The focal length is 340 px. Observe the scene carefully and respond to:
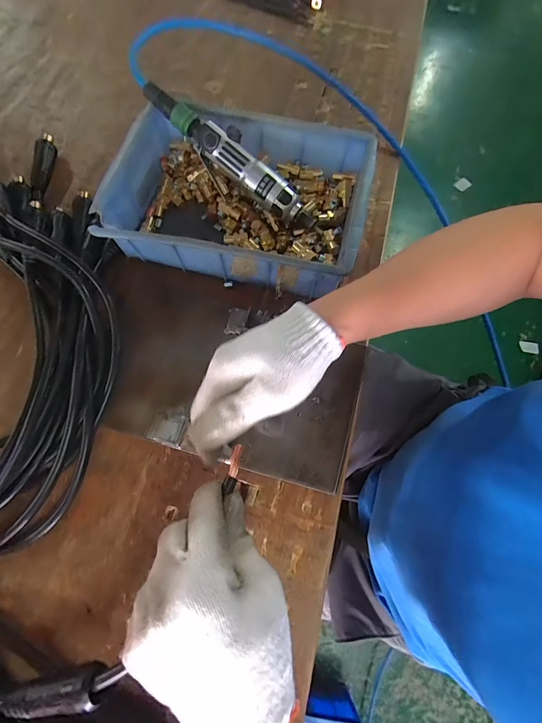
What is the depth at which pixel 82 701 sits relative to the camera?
0.801 ft

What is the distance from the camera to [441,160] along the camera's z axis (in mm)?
1420

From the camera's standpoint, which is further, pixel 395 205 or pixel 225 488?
pixel 395 205

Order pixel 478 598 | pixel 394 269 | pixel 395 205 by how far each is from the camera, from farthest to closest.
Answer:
1. pixel 395 205
2. pixel 394 269
3. pixel 478 598

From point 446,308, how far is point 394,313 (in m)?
0.067

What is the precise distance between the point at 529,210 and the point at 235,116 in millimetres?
348

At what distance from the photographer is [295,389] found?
257 mm

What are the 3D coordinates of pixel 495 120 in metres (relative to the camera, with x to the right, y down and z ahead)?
(0.895, -0.960, 1.364)

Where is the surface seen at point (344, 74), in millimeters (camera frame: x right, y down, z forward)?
(126, -494, 588)

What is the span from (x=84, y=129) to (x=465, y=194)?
150.8cm

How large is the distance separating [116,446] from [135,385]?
6.9cm

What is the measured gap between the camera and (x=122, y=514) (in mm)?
353

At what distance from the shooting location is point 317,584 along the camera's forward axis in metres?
0.338

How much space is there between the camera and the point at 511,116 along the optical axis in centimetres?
134.8

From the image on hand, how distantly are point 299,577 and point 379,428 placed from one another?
0.238 meters

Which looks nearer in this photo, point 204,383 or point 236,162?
point 204,383

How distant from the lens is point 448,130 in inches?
55.46

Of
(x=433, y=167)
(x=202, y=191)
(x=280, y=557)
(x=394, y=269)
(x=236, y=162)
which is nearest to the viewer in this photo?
(x=394, y=269)

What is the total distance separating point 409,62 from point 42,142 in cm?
61.3

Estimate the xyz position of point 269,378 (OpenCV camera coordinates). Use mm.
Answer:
(-1, 12, 248)

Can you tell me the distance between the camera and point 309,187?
1.489 feet

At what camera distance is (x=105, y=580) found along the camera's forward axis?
336mm

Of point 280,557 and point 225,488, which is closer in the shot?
point 225,488
